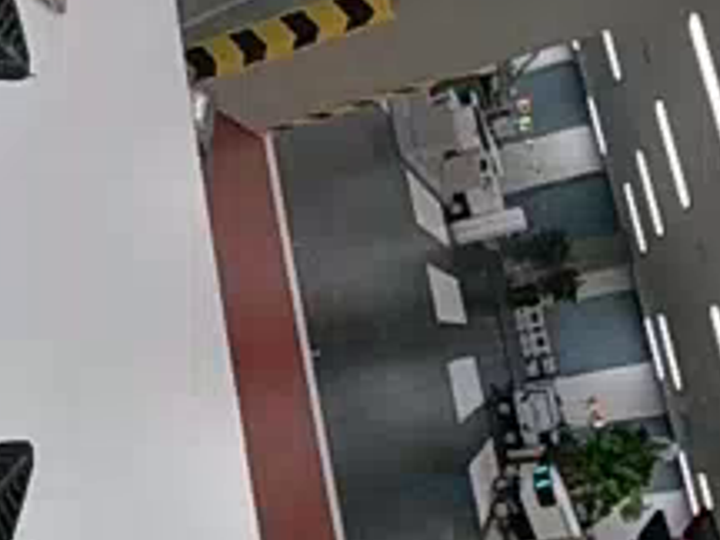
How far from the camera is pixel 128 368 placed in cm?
49.3

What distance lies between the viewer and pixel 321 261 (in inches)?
148.39

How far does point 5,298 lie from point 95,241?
9.6 centimetres

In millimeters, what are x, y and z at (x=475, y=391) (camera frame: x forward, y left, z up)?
(7987, -1231, -1320)

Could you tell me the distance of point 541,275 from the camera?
11.641 m

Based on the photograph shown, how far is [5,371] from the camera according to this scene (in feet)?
1.276

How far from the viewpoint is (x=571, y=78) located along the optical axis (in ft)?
36.639

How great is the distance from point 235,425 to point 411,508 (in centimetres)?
399.0

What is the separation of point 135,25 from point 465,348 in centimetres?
761.2

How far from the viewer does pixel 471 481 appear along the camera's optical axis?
259.90 inches

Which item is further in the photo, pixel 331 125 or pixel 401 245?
pixel 401 245

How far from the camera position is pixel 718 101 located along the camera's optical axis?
20.092 ft

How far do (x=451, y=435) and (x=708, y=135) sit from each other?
3.646 meters

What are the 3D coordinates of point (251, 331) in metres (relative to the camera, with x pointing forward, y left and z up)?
(2.718, 0.413, -0.231)

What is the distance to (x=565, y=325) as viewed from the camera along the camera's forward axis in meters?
11.555

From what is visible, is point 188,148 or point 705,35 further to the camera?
point 705,35

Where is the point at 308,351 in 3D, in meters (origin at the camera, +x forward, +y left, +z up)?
(3.274, 0.240, -0.368)

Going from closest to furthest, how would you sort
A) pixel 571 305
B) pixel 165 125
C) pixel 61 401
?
pixel 61 401
pixel 165 125
pixel 571 305

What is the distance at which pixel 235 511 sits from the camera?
583mm

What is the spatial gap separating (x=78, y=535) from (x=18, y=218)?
0.624 feet

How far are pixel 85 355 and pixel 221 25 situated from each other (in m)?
2.169

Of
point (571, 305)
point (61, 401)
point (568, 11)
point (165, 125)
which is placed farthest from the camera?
point (571, 305)

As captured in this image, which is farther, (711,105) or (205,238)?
(711,105)
